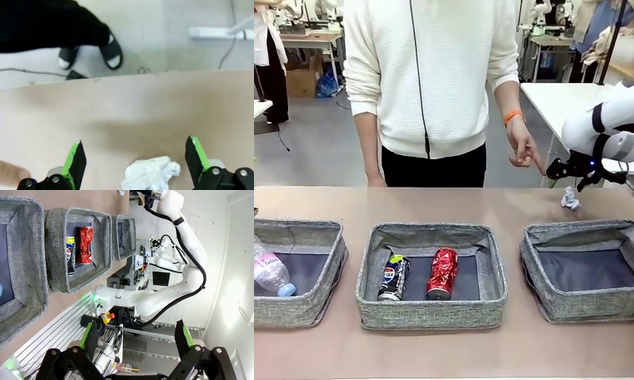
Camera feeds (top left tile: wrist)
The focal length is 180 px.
Prompt: Estimate how far from the lens the wad at (150, 180) is. Answer in meters.
Response: 0.150

Prompt: Please tell me the depth of pixel (215, 45) as seen from the camera. Answer in meters.
Response: 0.936

Prompt: Of pixel (170, 114) and pixel (222, 0), which lies nearer to the camera?
Response: pixel (170, 114)

Prompt: Which one is deeper in the image, pixel (213, 21) or pixel (113, 128)?
Response: pixel (213, 21)

